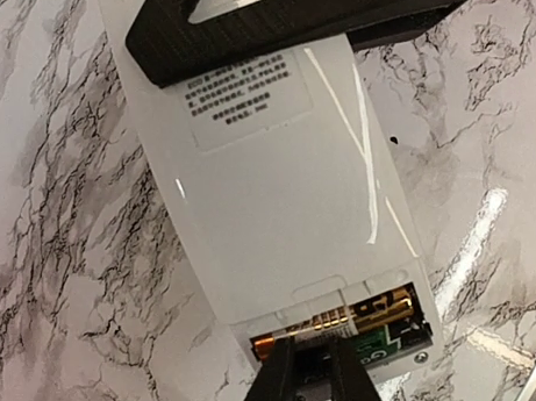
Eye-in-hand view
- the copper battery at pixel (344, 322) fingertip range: 1.3cm
